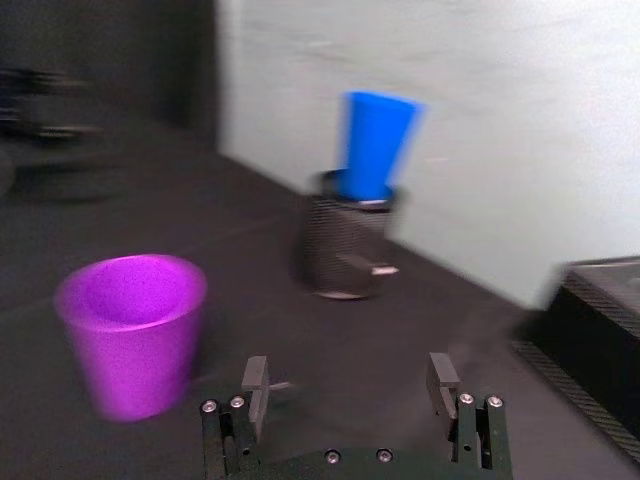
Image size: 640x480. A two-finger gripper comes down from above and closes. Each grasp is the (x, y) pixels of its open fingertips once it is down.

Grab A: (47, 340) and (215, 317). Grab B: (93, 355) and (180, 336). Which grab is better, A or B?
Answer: A

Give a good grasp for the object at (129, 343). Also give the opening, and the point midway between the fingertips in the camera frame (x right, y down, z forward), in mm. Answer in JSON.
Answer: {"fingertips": [[51, 340], [213, 320]], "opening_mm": 82, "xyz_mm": [-100, 50, 218]}

